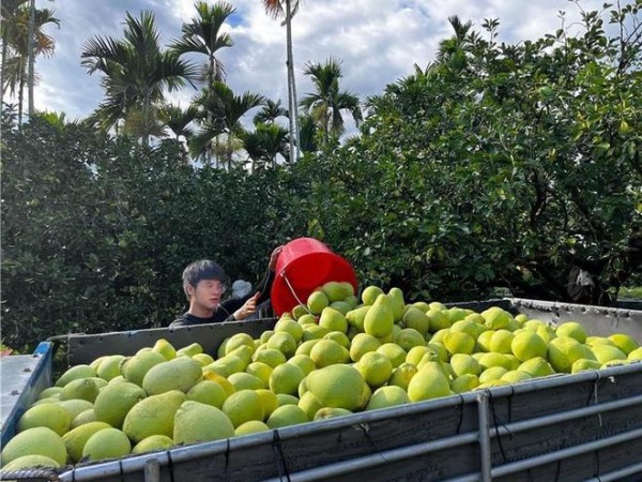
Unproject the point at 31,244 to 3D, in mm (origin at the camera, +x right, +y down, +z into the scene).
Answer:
(-2602, 34, 4492)

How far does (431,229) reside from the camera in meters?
3.86

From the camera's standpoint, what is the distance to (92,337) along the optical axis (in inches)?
93.4

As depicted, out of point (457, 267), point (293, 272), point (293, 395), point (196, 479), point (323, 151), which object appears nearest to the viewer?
point (196, 479)

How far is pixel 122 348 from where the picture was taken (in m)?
2.42

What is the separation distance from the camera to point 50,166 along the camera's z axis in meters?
4.75

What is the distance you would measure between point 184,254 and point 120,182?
100cm

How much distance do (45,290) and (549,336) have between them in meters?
4.26

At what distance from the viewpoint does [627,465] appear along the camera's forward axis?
1507 millimetres

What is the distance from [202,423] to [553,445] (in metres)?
0.94

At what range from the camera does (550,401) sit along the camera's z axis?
1.35 m

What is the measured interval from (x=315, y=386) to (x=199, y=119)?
17.9m

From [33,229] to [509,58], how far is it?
15.5ft

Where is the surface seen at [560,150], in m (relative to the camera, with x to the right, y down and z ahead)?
(1.71, -0.65, 3.57)

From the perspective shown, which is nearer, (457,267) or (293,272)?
(293,272)

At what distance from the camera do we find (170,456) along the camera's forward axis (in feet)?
3.01

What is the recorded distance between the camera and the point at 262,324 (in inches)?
109

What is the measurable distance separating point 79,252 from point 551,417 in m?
4.61

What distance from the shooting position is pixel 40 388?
177 centimetres

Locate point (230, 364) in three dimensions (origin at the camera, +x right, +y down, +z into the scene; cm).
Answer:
(-33, 44, 180)

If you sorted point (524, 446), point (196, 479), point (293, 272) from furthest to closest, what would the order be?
1. point (293, 272)
2. point (524, 446)
3. point (196, 479)

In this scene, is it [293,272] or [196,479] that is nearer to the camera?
[196,479]

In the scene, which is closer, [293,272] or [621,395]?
[621,395]
